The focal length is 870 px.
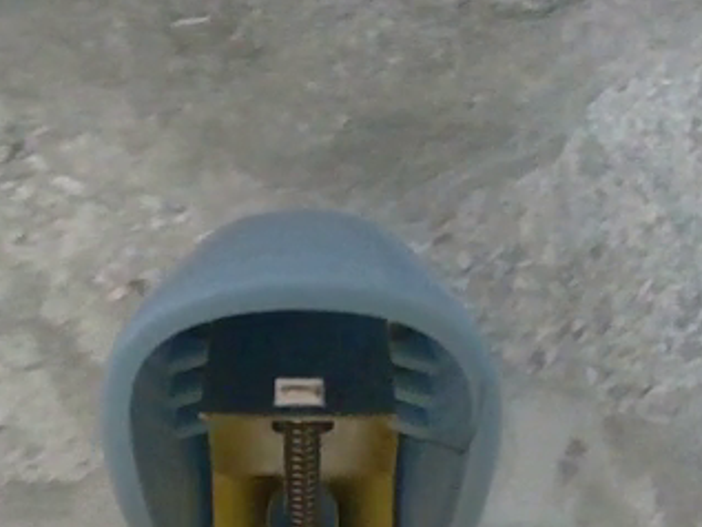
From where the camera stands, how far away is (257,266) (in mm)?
56

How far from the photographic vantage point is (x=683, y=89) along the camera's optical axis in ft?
0.333

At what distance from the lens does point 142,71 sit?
104 mm

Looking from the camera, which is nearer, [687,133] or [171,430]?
[171,430]

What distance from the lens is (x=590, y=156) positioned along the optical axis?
0.335 feet

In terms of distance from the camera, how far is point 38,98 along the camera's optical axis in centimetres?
10.4

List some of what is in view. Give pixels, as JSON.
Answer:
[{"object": "blue stapler", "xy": [302, 311]}]

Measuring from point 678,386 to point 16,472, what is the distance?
83mm

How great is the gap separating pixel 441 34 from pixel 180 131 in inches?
1.28

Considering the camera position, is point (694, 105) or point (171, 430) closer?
point (171, 430)

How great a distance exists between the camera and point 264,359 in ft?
0.203

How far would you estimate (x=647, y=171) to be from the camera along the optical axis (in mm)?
102

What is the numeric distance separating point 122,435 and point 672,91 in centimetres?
7.4

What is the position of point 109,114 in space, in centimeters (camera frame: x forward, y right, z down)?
(10.4, -2.9, -1.8)

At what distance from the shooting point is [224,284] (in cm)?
5.4

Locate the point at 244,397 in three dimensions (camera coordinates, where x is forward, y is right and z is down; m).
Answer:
(0.062, -0.008, 0.010)
